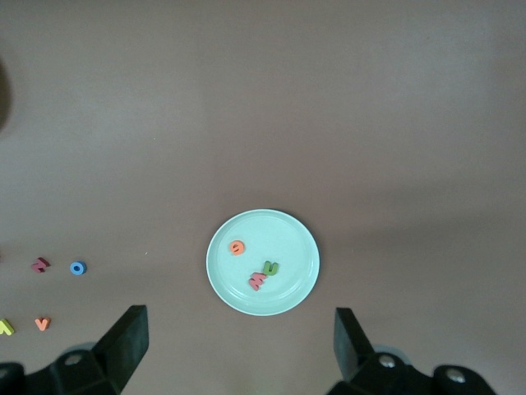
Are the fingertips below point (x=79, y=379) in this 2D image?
no

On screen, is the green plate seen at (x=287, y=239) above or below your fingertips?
above

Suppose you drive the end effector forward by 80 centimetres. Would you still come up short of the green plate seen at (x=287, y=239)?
no

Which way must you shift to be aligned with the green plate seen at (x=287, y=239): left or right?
right

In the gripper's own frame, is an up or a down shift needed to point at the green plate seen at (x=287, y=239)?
down

